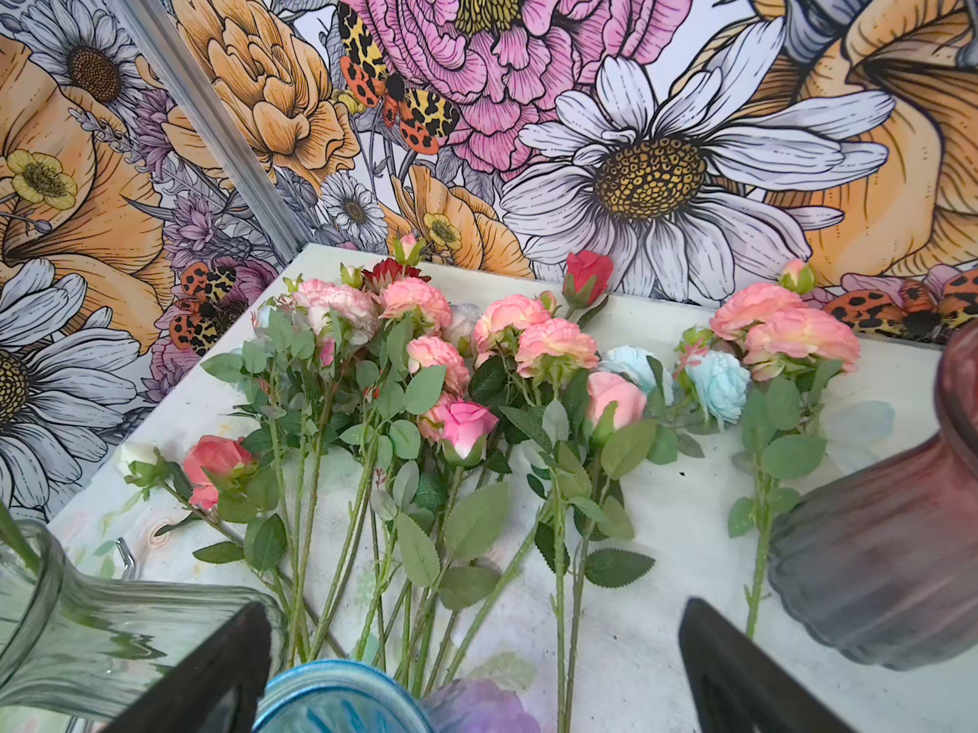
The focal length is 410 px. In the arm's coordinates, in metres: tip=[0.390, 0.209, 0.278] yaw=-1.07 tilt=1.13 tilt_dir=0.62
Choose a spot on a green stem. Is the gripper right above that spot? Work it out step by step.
Green stem: pixel (24, 553)
Spot straight below the gripper: (561, 683)
Offset right in the picture ≈ -0.254 m
Offset up in the picture ≈ 0.044 m
Picture right, in the arm's axes = (cos(yaw), sin(yaw)) = (cos(-1.07), sin(-1.07)) = (0.480, -0.877)
Picture up, in the arm's axes = (-sin(yaw), cos(yaw)) = (0.877, 0.480)
Move = offset right × picture right + offset up × picture up = -0.254 × (0.480, -0.877) + 0.044 × (0.877, 0.480) = (-0.083, 0.244) m
Target = tip + move = (0.390, 0.209) + (-0.083, 0.244) = (0.307, 0.453) m
Length of the move = √((-0.083)² + 0.244²) = 0.258 m
Lined up (within 0.02 m)? 0.258 ≥ 0.02, so no
